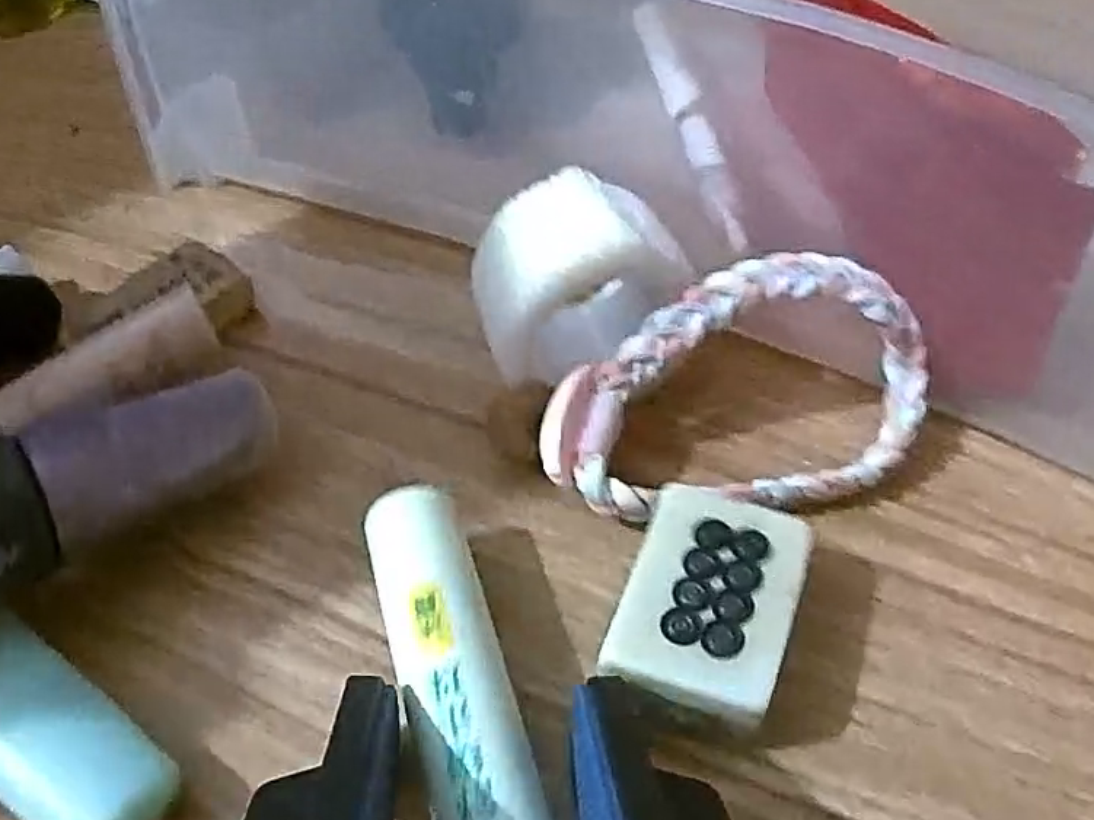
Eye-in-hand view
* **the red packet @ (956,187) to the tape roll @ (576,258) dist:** 0.07 meters.
